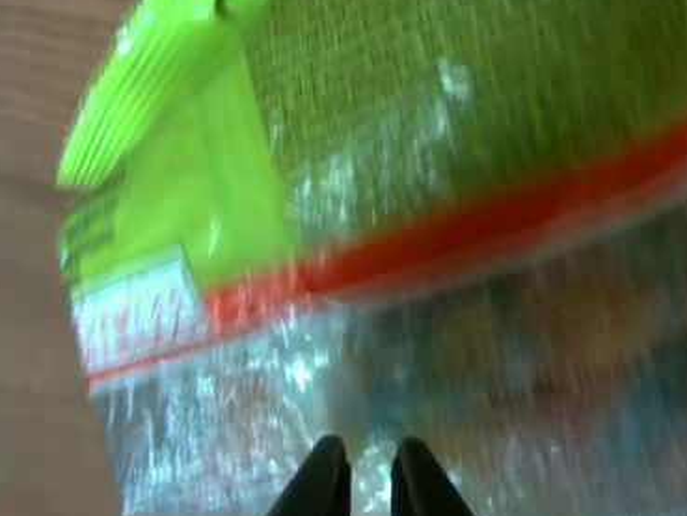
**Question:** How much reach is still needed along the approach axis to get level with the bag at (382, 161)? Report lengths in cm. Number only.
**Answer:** 5

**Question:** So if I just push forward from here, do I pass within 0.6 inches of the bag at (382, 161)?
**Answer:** No

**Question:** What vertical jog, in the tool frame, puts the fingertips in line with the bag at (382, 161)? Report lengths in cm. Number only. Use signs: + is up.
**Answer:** 4

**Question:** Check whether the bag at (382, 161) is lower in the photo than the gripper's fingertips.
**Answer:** No

